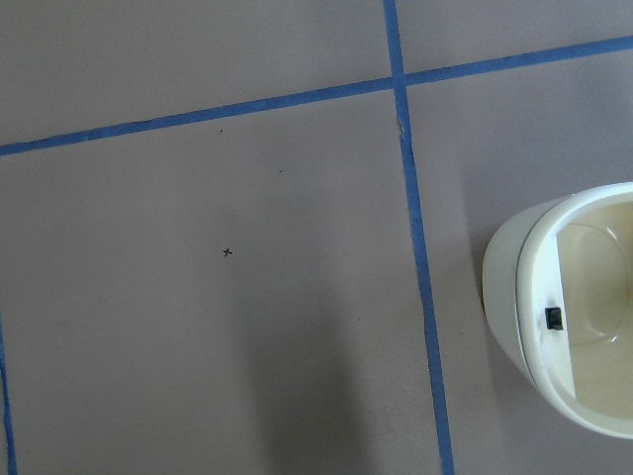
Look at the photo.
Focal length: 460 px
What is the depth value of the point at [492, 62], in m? 0.376 meters
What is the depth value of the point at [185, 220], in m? 0.412 meters
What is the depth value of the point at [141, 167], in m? 0.418 meters
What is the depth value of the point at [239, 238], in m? 0.406 meters
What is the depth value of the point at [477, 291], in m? 0.379 meters
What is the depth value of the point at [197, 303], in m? 0.412 meters
